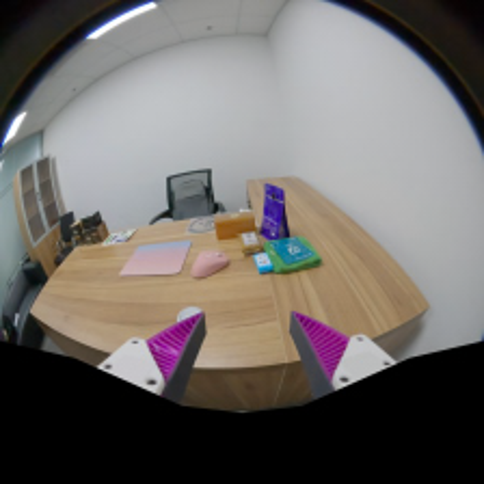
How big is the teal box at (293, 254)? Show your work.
Physical span ≈ 14.9 cm
Edge pixels: (269, 258), (317, 251)
Span in the image = √((317 − 269)² + (258 − 251)²) = 49 px
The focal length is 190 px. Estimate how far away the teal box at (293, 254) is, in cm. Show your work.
Depth = focal length × physical span ÷ span in the image = 190 × 14.9 ÷ 49 = 57.8 cm
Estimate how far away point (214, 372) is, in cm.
30.2
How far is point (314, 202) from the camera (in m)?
1.002
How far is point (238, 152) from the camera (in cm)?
183.8
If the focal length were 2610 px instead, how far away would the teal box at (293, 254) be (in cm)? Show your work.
Depth = focal length × physical span ÷ span in the image = 2610 × 14.9 ÷ 49 = 793.7 cm
